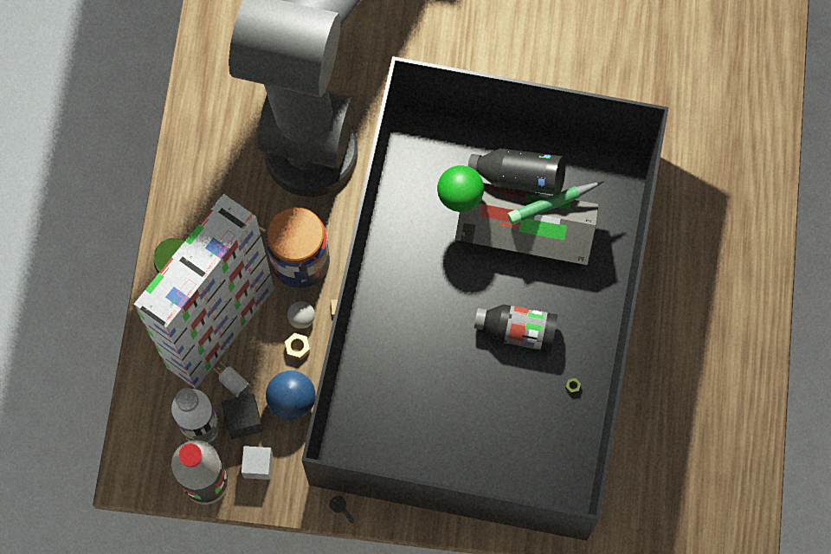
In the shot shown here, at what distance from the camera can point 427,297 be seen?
8.314ft

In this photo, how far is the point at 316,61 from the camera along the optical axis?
212.9cm

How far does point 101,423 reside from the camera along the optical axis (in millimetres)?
3257

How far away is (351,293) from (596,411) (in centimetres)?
39.2

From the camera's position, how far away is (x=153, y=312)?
2.202m

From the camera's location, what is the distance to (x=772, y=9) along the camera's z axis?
2.683m

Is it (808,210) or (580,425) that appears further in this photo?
(808,210)

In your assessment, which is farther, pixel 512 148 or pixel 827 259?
pixel 827 259

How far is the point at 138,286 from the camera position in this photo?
254.3cm

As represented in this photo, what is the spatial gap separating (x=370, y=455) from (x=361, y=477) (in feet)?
0.475

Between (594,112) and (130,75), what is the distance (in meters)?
1.297

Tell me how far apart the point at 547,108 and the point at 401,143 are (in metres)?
0.236

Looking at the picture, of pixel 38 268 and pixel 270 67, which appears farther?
pixel 38 268

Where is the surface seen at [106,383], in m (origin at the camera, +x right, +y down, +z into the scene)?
(-0.589, 0.202, 3.281)

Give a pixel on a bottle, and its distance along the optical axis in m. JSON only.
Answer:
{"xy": [195, 415], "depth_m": 2.342}

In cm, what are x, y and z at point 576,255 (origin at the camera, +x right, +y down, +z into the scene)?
(23.4, -3.1, 249.7)

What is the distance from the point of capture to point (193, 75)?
8.688 ft

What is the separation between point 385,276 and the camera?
2.544 m
